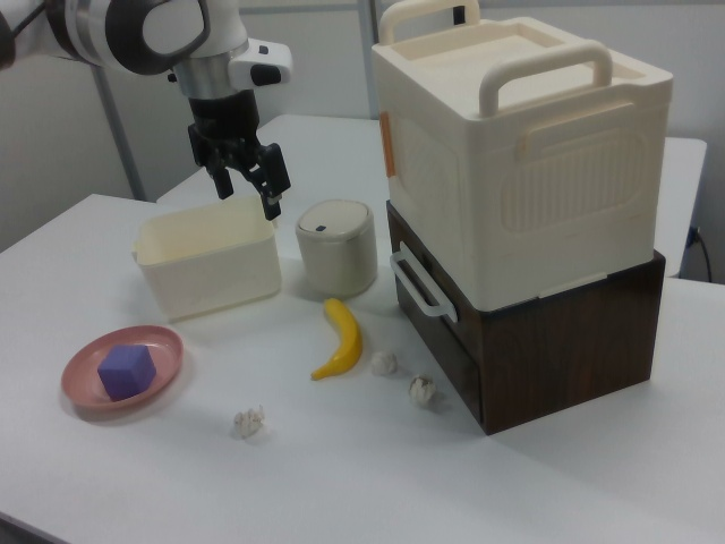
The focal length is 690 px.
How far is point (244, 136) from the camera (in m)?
0.799
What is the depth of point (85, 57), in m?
0.680
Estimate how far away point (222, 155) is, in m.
0.849
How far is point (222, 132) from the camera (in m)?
0.788
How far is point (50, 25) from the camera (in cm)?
67.5
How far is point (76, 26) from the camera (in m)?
0.651
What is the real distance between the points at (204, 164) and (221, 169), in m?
0.023
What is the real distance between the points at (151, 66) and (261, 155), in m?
0.169
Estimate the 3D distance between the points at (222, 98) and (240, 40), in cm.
6.7
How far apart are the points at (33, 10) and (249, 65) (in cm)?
21.5
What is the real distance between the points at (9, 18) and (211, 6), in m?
0.189
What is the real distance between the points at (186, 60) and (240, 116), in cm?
8.6
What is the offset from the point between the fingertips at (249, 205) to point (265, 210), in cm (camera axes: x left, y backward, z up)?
-2.7, 4.2, -1.0
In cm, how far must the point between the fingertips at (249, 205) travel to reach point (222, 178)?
5.2
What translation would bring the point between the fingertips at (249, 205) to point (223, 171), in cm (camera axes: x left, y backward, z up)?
3.5, -0.5, 4.5
